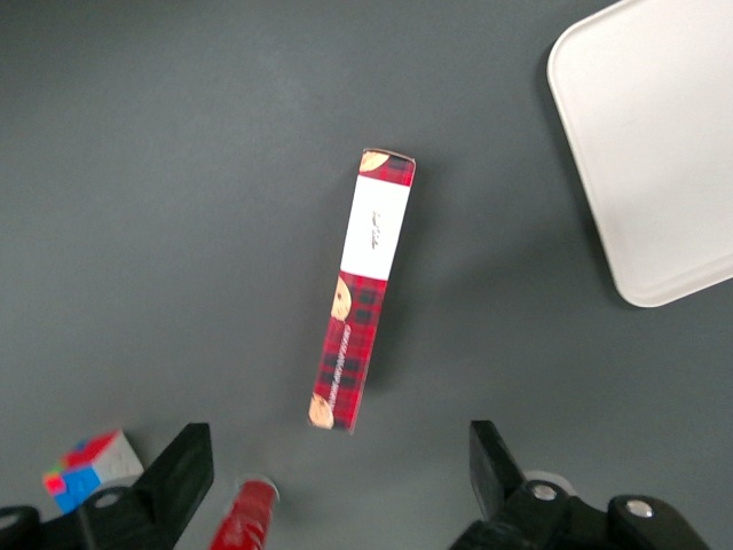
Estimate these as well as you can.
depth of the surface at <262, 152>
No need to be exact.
402mm.

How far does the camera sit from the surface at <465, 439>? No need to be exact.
476mm.

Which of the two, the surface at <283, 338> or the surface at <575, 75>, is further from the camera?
The surface at <283, 338>.

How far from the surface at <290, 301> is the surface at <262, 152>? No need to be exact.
143mm.

